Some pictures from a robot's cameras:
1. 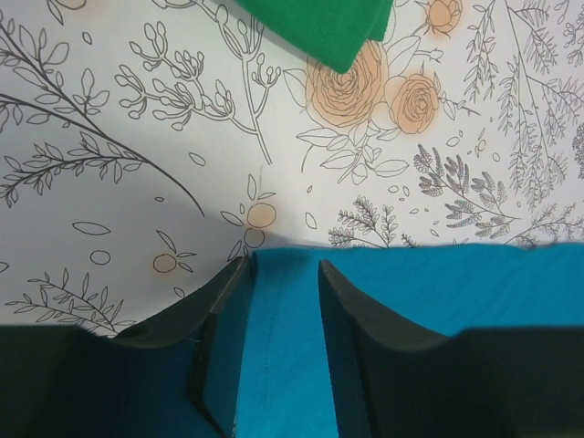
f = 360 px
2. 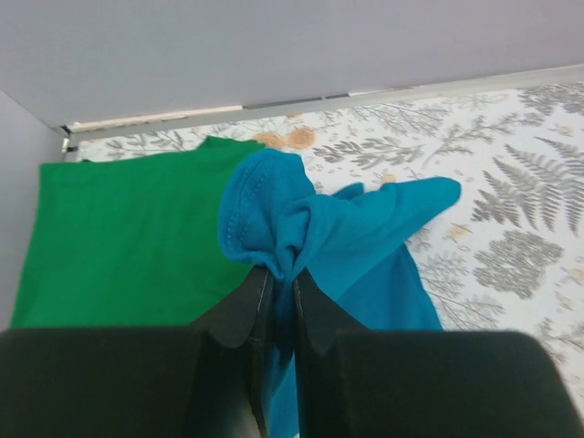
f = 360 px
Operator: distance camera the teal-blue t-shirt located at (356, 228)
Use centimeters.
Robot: 17.8 cm
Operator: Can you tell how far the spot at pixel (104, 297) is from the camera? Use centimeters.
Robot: 33.2 cm
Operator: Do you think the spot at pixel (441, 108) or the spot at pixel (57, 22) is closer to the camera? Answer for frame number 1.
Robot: the spot at pixel (57, 22)
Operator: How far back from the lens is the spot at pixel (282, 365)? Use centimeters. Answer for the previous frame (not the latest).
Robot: 18.0 cm
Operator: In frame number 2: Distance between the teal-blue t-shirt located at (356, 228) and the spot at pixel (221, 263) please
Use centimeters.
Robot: 18.0 cm
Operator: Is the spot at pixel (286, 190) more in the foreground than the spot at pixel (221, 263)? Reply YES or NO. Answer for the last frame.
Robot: YES
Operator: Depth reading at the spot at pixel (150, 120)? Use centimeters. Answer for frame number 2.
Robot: 44.3 cm
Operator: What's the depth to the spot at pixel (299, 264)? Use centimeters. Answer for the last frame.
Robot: 12.3 cm
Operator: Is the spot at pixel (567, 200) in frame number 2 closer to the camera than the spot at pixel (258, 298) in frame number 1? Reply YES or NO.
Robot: NO
